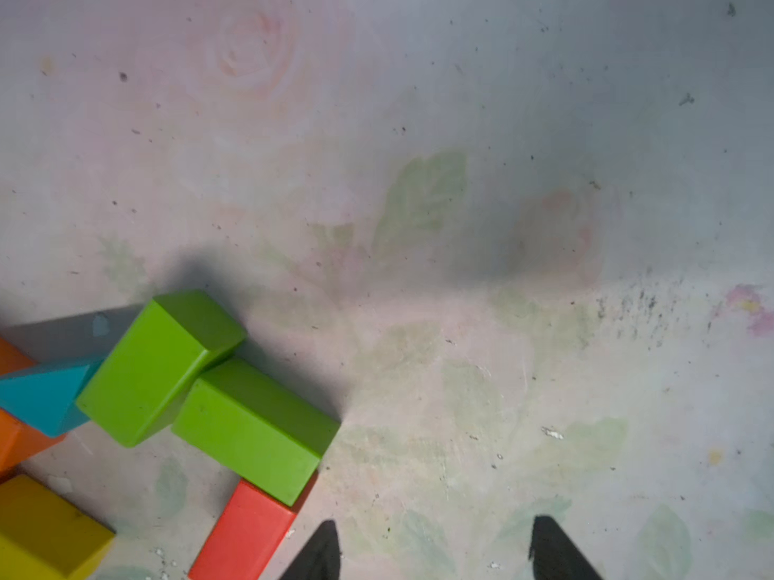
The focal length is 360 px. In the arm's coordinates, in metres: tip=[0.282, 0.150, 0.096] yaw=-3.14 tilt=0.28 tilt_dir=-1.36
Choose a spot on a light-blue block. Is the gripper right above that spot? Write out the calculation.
Light-blue block: at (36, 393)
Where the gripper would land: (437, 399)
Gap right in the image ~ -0.171 m
Gap up in the image ~ 0.010 m
Image right, in the arm's axes = (cos(yaw), sin(yaw)) = (cos(-3.14), sin(-3.14)) = (-1.000, -0.002)
Image up, in the arm's axes = (-sin(yaw), cos(yaw)) = (0.002, -1.000)
Move = gap right * image right + gap up * image up = -0.171 * (-1.000, -0.002) + 0.010 * (0.002, -1.000) = (0.171, -0.010) m
Target = tip + move = (0.282, 0.150) + (0.171, -0.010) = (0.453, 0.140) m
Distance to move = sqrt(0.171**2 + (-0.010)**2) = 0.171 m
Lined up (within 0.02 m)? 0.171 >= 0.02, so no
